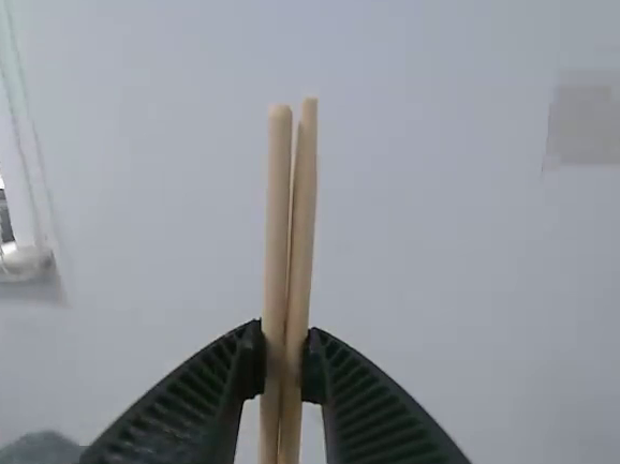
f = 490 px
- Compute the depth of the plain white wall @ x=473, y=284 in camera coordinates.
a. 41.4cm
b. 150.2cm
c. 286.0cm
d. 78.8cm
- a.
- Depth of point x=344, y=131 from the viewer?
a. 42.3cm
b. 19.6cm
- a.
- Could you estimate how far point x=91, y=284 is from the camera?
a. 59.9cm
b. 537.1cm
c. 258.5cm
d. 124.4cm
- a.
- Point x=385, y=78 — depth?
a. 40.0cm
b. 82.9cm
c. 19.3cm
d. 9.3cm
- a.
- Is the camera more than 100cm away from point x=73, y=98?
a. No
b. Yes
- a.
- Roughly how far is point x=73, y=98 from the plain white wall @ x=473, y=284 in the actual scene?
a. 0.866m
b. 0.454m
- b.
